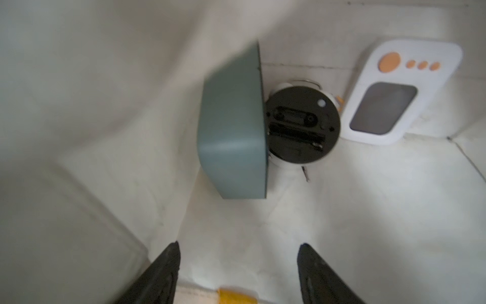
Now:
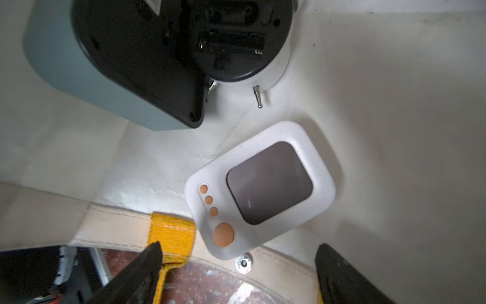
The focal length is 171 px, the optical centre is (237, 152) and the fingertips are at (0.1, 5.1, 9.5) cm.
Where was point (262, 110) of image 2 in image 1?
[306, 184]
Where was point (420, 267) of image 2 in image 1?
out of view
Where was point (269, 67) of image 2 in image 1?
[326, 156]
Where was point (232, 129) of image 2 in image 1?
[279, 199]
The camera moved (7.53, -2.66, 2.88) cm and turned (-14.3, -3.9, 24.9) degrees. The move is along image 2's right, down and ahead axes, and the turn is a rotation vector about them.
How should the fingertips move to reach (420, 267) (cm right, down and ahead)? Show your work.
In image 1: out of view, so can't triangulate
Estimated depth ≈ 12.5 cm
Right of the camera ≈ 13.4 cm
Down from the camera ≈ 7.8 cm
Offset = (right, down, depth) − fingertips = (13.4, 7.8, 12.5) − (0.1, 5.1, 9.5) = (13.3, 2.7, 3.0) cm
Between the fingers? no
